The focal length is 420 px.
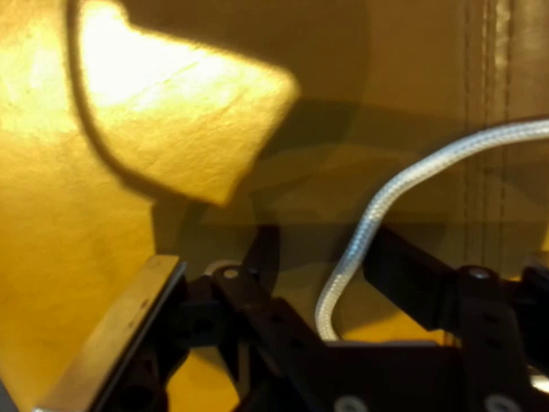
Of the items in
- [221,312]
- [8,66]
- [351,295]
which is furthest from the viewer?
[351,295]

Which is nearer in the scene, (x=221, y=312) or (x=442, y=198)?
(x=221, y=312)

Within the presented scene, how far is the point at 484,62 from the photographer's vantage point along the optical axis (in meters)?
0.13

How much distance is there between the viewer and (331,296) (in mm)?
163

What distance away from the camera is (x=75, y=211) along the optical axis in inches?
6.12

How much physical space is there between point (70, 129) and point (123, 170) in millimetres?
23

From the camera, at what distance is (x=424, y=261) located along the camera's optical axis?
0.434 ft

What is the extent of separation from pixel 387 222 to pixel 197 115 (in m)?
0.08

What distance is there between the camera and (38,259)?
16.3 centimetres

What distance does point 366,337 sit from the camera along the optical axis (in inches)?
6.86

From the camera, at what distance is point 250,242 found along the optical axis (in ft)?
0.52

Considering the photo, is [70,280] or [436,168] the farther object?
[70,280]

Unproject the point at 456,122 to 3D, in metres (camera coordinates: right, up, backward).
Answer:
(0.058, 0.026, -0.137)

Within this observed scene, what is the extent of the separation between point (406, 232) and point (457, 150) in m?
0.03

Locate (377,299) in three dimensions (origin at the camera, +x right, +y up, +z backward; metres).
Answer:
(0.040, -0.037, -0.167)

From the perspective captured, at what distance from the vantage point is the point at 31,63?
135mm

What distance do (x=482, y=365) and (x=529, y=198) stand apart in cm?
8.6
